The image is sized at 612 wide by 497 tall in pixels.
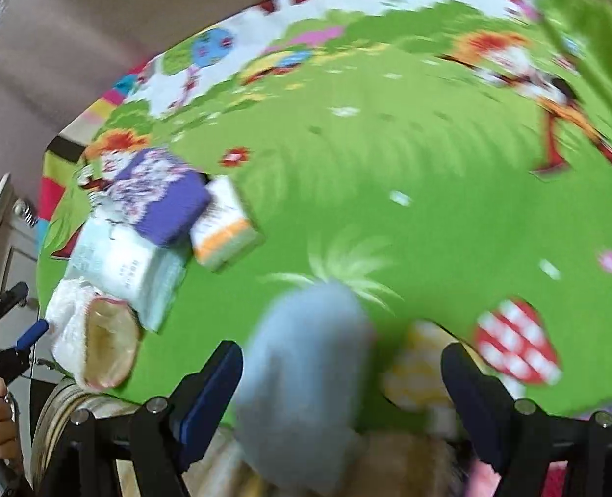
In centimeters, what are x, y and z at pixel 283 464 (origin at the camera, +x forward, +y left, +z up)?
(11.9, 1.4, -10.4)

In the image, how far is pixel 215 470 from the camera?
5.28 inches

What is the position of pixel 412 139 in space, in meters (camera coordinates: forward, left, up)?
(0.235, -0.088, 0.094)

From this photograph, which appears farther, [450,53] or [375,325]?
[450,53]

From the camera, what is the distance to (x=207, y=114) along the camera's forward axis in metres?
0.397

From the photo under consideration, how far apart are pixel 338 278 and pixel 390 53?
29.7 cm

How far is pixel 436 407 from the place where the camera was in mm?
146

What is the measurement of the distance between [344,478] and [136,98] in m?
0.693

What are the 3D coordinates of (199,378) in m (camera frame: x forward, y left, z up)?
(0.086, 0.035, -0.041)

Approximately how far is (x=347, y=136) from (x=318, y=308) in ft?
0.562

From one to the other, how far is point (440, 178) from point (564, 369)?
0.535ft

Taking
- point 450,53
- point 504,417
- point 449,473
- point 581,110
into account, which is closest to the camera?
point 504,417

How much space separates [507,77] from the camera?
0.229m

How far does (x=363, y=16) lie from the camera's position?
1.234ft

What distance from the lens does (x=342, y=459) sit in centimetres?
12.4

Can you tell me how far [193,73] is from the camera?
0.502m

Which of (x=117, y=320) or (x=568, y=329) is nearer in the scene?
(x=568, y=329)

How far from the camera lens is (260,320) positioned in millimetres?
216

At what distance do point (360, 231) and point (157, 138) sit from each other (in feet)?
1.319

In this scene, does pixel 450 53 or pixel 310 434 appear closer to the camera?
pixel 310 434

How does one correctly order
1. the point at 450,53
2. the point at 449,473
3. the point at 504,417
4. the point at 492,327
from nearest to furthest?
the point at 504,417
the point at 449,473
the point at 492,327
the point at 450,53

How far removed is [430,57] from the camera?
0.283 m

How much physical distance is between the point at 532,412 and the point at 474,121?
24.3 cm
